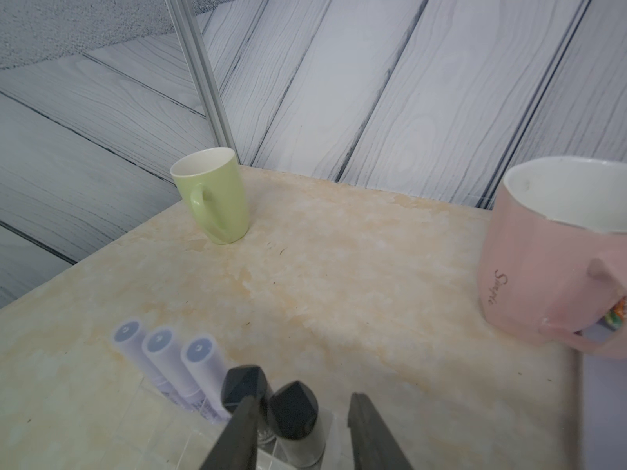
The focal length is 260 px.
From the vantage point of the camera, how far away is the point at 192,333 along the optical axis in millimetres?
247

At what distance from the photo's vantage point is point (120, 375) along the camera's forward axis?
223mm

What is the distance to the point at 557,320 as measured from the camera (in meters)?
0.178

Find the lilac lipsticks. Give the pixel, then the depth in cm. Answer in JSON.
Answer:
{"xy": [160, 357], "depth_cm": 11.7}

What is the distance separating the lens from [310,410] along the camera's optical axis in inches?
3.79

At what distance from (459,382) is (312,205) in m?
0.271

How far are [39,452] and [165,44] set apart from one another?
53.6cm

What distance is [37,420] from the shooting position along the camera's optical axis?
20.2 centimetres

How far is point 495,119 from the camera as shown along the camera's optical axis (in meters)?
0.312

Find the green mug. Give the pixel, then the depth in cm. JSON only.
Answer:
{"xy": [220, 199], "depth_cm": 30.9}

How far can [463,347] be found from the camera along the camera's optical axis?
8.06 inches

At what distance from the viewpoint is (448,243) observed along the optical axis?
0.965 feet

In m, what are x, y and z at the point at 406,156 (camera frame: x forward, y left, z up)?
(0.380, -0.129, 0.100)

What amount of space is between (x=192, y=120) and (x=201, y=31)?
0.138 meters

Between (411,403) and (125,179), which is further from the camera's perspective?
(125,179)

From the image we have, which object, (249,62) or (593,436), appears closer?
(593,436)

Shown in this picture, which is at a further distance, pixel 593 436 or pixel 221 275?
pixel 221 275

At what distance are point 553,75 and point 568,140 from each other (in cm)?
6.3

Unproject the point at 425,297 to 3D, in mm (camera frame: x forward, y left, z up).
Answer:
(245, -103, -55)
